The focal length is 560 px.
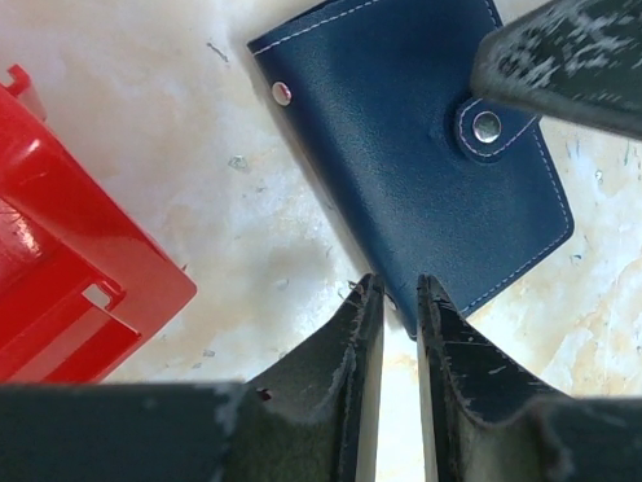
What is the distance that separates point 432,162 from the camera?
0.168 metres

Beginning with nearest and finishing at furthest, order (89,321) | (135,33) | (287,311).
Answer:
(89,321), (135,33), (287,311)

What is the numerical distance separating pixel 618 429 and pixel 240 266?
0.457 ft

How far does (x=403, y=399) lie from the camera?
0.193 meters

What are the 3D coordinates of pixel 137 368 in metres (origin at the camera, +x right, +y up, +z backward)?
(-0.049, -0.034, -0.161)

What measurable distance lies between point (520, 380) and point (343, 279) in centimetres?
9.9

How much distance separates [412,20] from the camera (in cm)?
16.1

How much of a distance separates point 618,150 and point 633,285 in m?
0.061

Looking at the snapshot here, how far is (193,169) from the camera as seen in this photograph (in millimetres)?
161

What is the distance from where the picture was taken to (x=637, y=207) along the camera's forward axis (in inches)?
9.00

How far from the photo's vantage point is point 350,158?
159 millimetres

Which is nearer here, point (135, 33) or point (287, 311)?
point (135, 33)

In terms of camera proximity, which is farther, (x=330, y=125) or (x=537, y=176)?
(x=537, y=176)

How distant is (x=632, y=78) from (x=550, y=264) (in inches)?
4.68

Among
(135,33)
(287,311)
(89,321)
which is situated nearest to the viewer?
(89,321)

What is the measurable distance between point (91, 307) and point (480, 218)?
0.116 m

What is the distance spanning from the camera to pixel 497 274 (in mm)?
182

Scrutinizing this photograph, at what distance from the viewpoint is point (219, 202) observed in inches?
6.46

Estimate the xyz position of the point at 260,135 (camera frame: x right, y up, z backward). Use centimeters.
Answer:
(-1.7, 3.1, -16.6)

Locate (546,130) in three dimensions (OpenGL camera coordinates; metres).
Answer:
(0.088, 0.043, -0.206)

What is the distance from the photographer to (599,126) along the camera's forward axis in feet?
0.358

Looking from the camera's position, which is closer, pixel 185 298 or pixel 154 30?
pixel 185 298

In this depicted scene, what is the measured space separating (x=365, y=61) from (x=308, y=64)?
1.8cm
